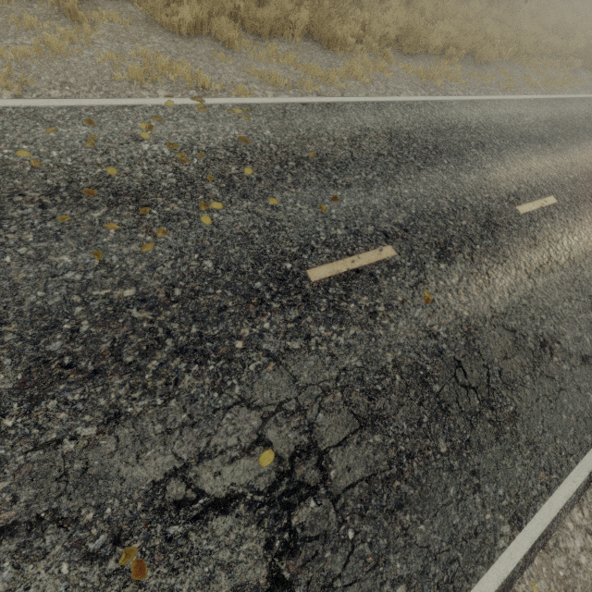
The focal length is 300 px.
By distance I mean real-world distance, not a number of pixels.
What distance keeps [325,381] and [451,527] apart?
6.30 ft

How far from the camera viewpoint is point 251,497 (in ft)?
8.55

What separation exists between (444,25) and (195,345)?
1254 centimetres

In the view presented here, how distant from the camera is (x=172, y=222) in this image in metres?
3.59

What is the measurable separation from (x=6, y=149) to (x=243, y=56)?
479cm

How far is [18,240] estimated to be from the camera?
3.00m

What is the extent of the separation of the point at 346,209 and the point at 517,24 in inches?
631

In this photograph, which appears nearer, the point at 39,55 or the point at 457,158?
the point at 39,55

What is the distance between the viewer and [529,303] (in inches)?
188

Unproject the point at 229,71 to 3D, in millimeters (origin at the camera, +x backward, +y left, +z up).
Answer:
(-5766, 1288, 4369)

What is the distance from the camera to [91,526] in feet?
7.32

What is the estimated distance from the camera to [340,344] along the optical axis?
3.49 meters

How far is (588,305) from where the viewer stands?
17.2 ft

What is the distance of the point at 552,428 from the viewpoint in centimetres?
390

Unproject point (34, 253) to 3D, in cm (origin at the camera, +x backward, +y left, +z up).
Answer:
(-298, 263, 42)

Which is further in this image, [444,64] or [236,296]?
[444,64]

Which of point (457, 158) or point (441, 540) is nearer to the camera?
point (441, 540)

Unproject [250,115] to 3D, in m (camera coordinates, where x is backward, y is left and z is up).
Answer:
(-5.05, 0.78, 3.09)

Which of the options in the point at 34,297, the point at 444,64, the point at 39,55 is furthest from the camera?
the point at 444,64

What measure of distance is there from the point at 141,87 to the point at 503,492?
7.61 meters

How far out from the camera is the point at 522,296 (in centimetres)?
480

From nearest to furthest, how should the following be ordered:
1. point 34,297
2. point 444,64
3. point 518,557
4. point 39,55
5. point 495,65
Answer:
1. point 34,297
2. point 518,557
3. point 39,55
4. point 444,64
5. point 495,65

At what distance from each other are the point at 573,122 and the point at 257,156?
10.8 meters
